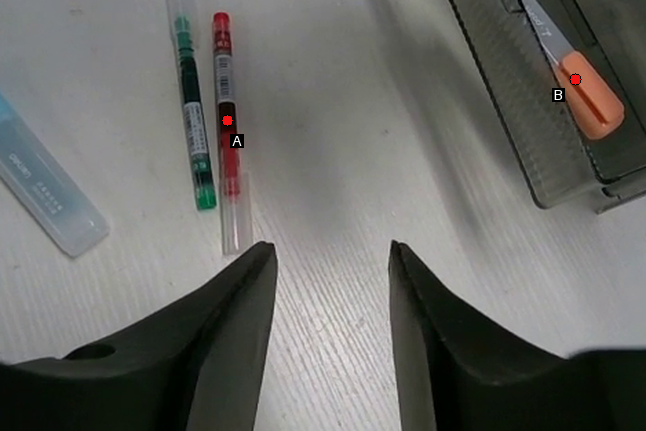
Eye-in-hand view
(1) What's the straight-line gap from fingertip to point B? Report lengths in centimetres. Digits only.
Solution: 19
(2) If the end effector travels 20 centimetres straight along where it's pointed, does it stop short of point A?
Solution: No.
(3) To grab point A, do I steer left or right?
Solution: left
